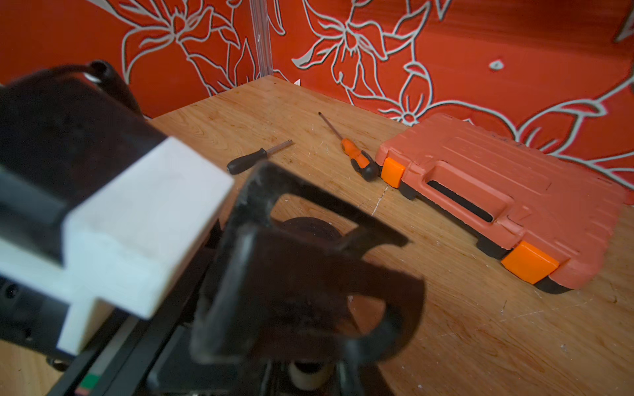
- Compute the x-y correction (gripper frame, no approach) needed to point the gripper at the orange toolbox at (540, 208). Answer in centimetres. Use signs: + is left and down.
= -27.3, 4.6
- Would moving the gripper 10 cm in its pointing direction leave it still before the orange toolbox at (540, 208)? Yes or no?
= yes
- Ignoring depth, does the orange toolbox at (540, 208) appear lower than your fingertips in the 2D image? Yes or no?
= no
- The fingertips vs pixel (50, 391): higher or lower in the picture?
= higher
